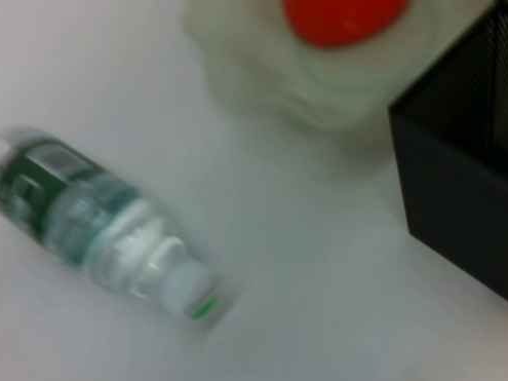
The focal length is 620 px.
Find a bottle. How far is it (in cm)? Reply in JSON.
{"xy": [100, 231], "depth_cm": 33.5}
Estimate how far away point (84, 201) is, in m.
0.341
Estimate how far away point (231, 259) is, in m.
0.366
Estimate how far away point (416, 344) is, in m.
0.314
